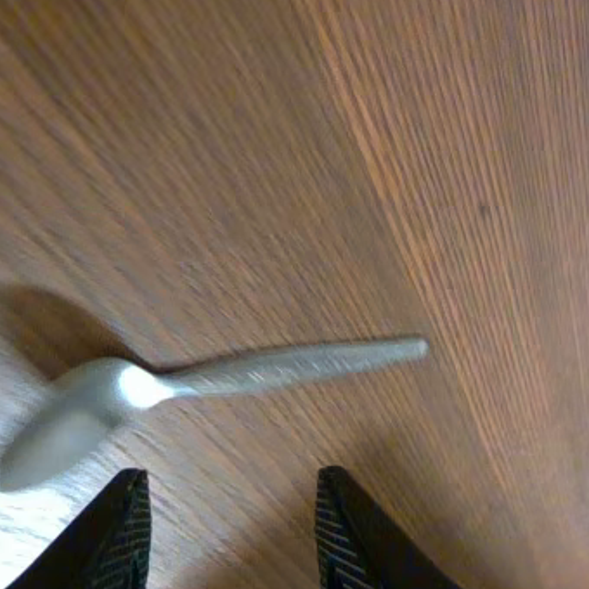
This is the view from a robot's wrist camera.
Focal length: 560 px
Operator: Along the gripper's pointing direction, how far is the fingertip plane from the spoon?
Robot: 4.8 cm
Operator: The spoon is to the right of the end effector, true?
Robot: no
